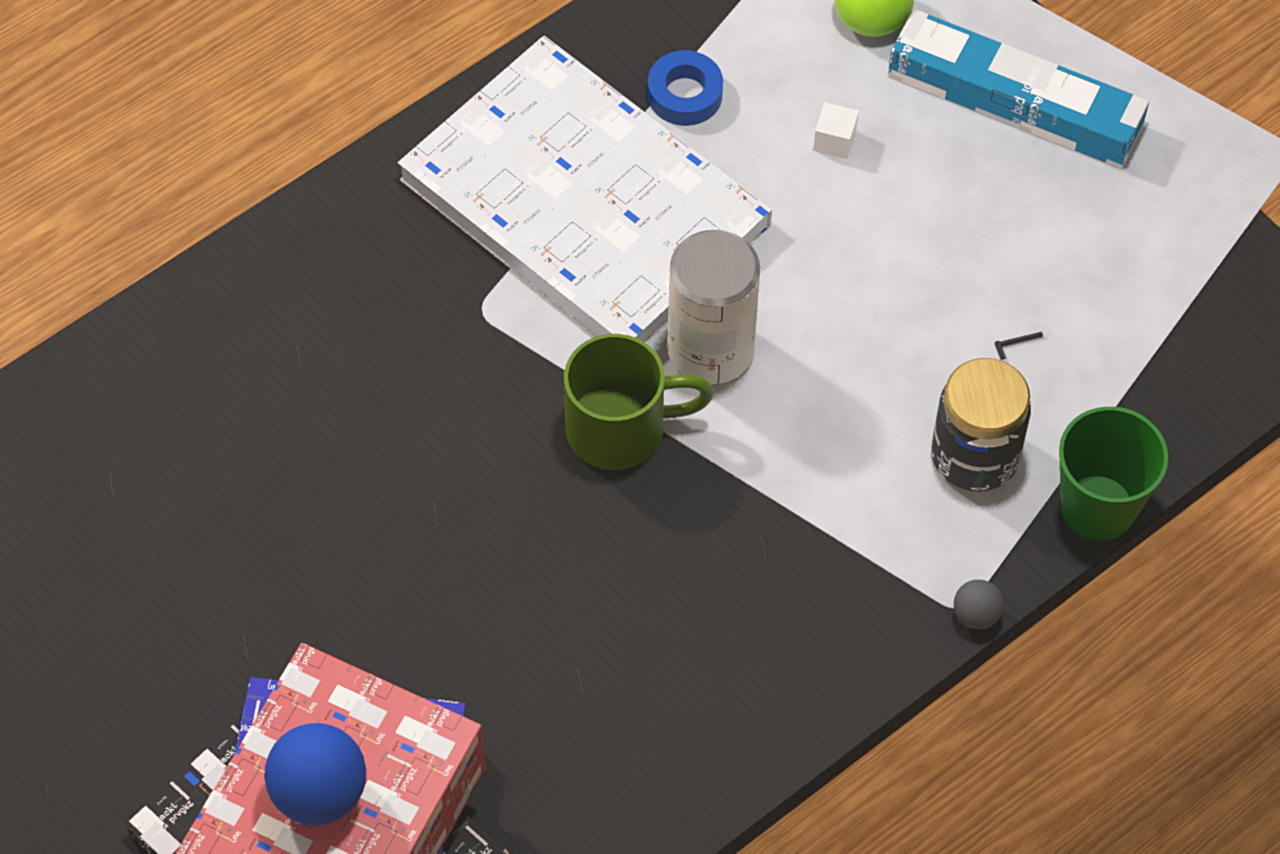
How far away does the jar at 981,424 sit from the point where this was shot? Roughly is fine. 2.2 m
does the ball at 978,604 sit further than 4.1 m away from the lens no
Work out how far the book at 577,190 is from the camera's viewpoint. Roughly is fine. 2.4 m
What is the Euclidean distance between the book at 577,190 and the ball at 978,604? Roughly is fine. 0.5 m
